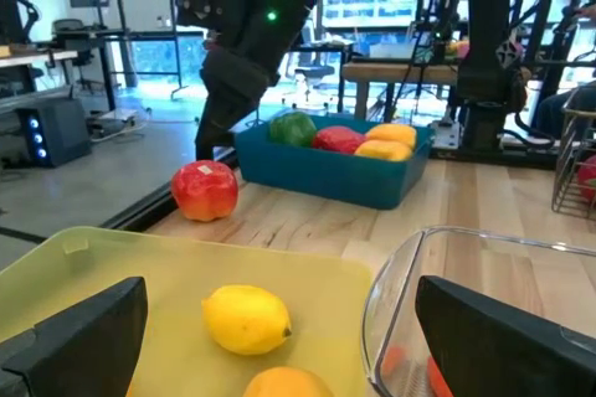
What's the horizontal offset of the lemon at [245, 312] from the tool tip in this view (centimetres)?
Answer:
Left 1.0 cm
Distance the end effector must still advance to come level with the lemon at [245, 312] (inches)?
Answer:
About 5.6 in
